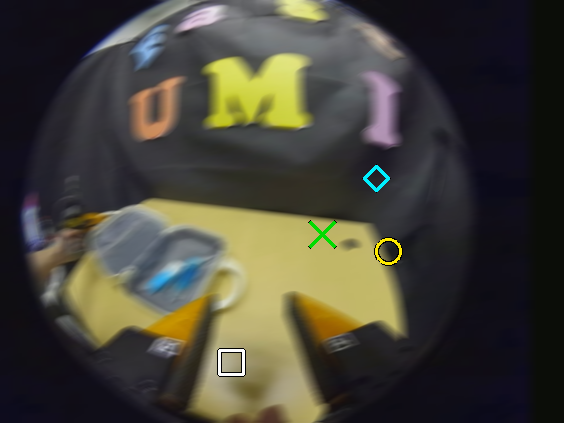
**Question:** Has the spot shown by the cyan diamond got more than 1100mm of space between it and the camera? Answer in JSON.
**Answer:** {"estimate": false}

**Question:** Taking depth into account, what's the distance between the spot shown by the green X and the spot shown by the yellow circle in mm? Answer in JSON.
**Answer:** {"estimate_mm": 502}

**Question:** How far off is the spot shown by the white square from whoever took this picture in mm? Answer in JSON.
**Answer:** {"estimate_mm": 272}

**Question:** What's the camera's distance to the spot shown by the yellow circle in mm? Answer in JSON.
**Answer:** {"estimate_mm": 926}

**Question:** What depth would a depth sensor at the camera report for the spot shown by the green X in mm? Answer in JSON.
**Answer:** {"estimate_mm": 721}

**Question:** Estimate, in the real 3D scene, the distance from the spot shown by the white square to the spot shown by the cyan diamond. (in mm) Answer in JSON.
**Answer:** {"estimate_mm": 835}

